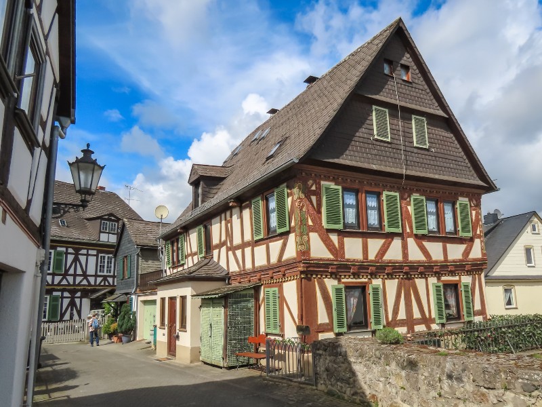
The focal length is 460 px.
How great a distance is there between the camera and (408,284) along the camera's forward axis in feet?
50.0

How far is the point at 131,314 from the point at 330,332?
18470 mm

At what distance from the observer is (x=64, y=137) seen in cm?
970

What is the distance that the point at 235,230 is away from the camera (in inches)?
660

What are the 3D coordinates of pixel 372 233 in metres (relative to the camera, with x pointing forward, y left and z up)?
(14.68, -3.24, -0.94)

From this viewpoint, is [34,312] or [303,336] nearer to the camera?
[34,312]

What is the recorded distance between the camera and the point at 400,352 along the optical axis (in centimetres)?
845

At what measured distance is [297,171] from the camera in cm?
1349

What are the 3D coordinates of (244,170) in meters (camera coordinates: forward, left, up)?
(18.41, 1.05, 1.32)

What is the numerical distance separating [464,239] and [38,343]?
14.2 m

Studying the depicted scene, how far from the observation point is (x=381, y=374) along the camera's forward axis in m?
8.79

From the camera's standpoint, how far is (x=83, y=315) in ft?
114

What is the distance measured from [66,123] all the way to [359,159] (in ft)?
28.8

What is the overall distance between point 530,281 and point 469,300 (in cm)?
1276

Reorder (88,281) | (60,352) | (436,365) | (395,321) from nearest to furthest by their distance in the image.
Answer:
(436,365)
(395,321)
(60,352)
(88,281)

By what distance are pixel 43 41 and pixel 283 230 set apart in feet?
28.0

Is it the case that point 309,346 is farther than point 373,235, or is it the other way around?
point 373,235

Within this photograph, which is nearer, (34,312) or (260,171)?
(34,312)

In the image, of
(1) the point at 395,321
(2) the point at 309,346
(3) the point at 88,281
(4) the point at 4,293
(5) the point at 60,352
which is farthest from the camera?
(3) the point at 88,281

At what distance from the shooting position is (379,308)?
14.4 metres

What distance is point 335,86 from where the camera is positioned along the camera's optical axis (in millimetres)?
16906

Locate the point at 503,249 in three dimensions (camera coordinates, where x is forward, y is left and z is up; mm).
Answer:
(26578, -13478, -2648)

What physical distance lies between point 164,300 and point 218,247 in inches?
131
